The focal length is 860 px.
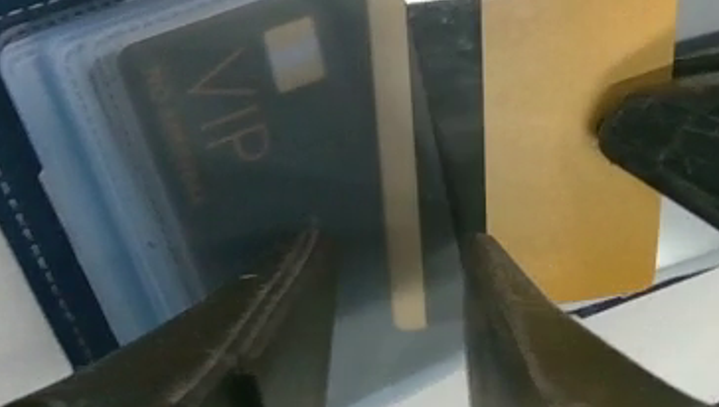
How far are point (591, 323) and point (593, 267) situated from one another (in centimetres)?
4.4

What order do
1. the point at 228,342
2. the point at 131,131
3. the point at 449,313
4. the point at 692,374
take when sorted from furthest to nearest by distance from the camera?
the point at 692,374 → the point at 449,313 → the point at 131,131 → the point at 228,342

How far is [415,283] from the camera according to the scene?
0.166m

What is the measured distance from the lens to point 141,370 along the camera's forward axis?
0.087 m

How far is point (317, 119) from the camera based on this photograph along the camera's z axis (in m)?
0.143

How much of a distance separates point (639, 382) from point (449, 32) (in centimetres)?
7.7

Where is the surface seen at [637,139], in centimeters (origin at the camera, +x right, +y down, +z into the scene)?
(4.9, -1.1, 14.8)

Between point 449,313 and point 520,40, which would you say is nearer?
point 520,40

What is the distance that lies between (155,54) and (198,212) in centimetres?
2.8

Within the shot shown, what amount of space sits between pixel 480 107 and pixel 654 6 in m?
0.035

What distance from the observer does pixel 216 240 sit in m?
0.148

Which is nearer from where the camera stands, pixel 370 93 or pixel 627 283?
pixel 370 93

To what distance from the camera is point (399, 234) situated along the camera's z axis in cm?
15.9

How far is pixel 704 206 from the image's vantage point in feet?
0.477

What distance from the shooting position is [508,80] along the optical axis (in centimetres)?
14.8

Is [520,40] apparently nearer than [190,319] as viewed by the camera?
No

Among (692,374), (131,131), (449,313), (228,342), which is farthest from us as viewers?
(692,374)

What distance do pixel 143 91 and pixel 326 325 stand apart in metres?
0.046

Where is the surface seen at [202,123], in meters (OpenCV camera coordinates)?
(-0.025, -0.013, 0.137)

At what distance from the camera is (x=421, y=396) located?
0.199 metres

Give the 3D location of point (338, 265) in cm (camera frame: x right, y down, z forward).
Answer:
(-0.3, 1.1, 15.2)

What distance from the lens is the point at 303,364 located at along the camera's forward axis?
0.119 metres
